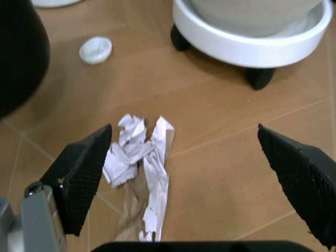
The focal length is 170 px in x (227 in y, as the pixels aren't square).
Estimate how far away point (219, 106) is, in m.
0.41
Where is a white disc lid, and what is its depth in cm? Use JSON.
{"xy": [95, 49], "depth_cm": 50.0}
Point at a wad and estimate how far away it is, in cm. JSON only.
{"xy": [139, 157], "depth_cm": 29.6}
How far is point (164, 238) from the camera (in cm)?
28.1
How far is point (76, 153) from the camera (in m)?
0.09
